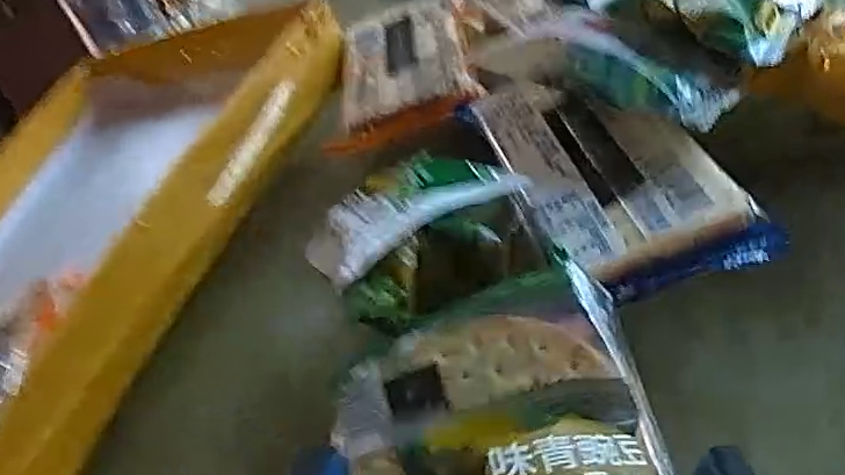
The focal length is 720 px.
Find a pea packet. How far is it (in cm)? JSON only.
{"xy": [432, 232], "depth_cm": 18.4}
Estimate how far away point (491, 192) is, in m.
0.19
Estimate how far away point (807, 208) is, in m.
0.24
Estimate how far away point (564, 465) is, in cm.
11.6
